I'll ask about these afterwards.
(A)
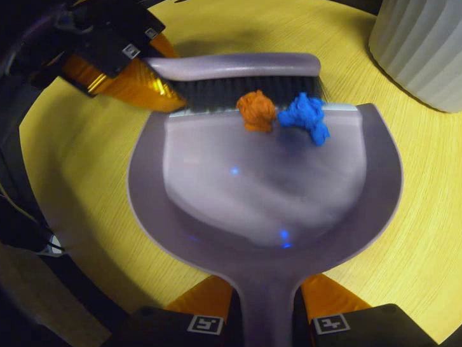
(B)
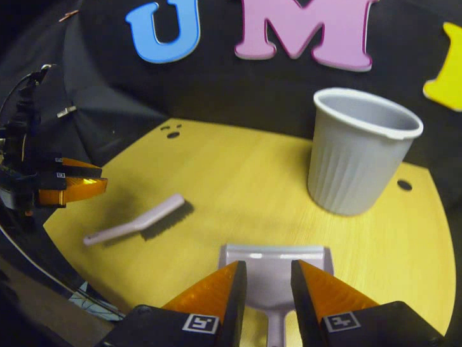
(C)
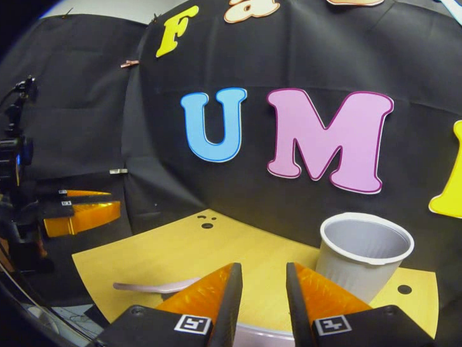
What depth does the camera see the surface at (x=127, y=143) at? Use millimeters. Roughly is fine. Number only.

1093

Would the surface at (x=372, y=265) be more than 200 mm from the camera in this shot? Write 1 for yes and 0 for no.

1

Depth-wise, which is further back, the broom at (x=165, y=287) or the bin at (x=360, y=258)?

broom

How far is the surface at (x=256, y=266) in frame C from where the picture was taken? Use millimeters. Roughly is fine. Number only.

656

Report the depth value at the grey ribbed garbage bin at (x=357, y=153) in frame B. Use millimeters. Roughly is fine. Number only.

305

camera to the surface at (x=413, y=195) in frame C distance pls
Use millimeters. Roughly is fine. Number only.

389

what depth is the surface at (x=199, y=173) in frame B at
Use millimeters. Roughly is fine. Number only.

637

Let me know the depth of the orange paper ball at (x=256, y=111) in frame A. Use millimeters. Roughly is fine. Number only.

158

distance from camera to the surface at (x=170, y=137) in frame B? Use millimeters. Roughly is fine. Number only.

852

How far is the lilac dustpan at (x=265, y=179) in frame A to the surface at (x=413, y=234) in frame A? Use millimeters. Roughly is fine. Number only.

155

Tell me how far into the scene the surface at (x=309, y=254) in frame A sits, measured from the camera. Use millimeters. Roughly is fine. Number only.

129

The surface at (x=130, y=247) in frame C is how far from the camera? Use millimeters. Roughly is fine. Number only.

741

